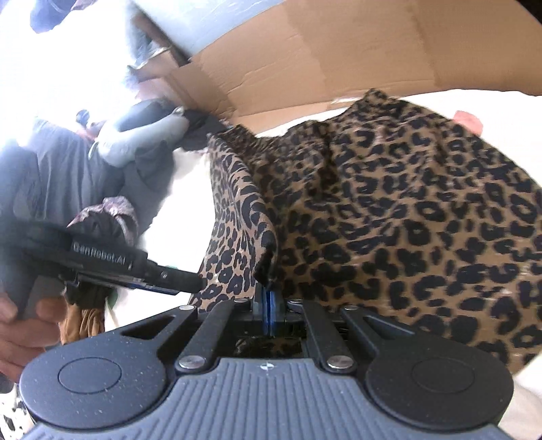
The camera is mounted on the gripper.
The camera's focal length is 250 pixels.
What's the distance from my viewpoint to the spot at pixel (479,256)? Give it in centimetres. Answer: roughly 15.0 centimetres
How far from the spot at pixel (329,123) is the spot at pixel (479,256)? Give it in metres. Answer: roughly 0.278 metres
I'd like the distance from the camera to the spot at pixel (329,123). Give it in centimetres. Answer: roughly 34.3 centimetres
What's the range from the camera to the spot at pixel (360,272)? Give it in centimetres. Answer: roughly 20.9 centimetres
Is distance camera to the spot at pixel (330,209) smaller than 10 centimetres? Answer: no
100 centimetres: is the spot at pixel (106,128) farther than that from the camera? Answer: no
